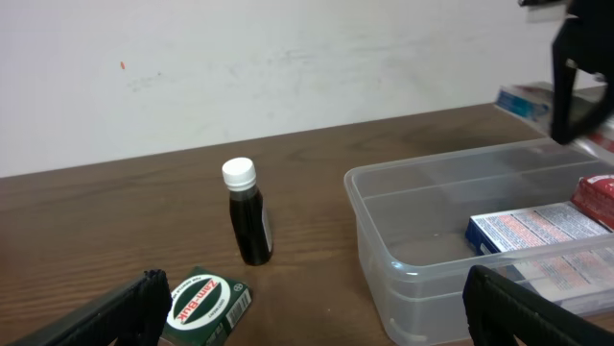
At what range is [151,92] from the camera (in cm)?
54.8

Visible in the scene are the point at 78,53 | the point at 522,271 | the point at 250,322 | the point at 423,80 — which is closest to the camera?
the point at 522,271

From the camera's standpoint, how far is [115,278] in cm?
34.4

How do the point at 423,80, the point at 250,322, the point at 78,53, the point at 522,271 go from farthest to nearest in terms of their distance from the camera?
the point at 423,80 → the point at 78,53 → the point at 250,322 → the point at 522,271

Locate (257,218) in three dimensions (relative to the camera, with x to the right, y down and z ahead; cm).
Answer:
(-5.3, 4.5, 31.8)

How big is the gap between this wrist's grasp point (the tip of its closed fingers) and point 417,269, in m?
0.136

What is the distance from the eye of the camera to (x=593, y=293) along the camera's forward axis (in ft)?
0.795

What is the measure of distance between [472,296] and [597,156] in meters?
0.222

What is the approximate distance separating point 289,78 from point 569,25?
0.433m

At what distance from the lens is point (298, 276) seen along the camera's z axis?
0.327 m

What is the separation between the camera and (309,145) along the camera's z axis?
1.891 ft

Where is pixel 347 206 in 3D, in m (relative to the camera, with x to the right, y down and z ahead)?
(0.052, 0.043, 0.419)

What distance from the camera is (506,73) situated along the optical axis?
63.2 centimetres

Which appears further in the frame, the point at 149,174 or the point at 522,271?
the point at 149,174

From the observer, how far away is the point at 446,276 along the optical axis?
204 mm

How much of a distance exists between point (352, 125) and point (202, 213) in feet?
1.145

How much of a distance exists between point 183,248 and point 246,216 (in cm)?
11.8

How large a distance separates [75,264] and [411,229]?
1.297 ft

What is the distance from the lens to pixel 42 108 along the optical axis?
530mm

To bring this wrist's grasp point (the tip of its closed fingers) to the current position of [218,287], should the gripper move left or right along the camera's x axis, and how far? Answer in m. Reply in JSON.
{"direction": "left", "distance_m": 0.084}

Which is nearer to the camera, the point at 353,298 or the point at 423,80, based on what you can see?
the point at 353,298

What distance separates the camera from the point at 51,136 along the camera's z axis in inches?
21.85

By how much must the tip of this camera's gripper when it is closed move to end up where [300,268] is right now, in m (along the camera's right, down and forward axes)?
(-0.008, 0.068, 0.240)

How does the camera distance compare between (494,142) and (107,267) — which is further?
(494,142)

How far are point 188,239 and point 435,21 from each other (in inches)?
21.71

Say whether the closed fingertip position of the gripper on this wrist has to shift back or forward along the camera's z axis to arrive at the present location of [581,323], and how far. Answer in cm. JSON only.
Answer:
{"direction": "back", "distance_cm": 3.5}

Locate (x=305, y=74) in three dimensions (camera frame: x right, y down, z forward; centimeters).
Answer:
(-0.7, -18.4, 57.6)
